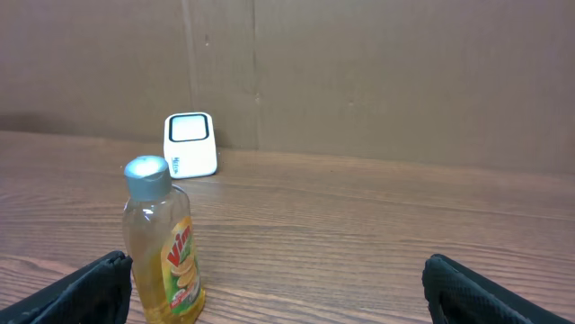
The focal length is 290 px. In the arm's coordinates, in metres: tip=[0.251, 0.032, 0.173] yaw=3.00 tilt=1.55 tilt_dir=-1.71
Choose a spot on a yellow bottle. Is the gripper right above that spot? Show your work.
Yellow bottle: at (158, 238)
Spot straight below the gripper: below the image
Error right in the image ≈ -0.098 m
Error up in the image ≈ 0.106 m
Image right, in the arm's axes = (cos(yaw), sin(yaw)) = (cos(3.00), sin(3.00)) = (-0.990, 0.141)
Image up, in the arm's axes = (-sin(yaw), cos(yaw)) = (-0.141, -0.990)
Move = error right × image right + error up × image up = -0.098 × (-0.990, 0.141) + 0.106 × (-0.141, -0.990) = (0.082, -0.119) m
Target = tip + move = (0.251, 0.032) + (0.082, -0.119) = (0.333, -0.087) m
Length of the move = √(0.082² + (-0.119)²) = 0.145 m
Lined up (within 0.02 m)? 0.145 ≥ 0.02, so no
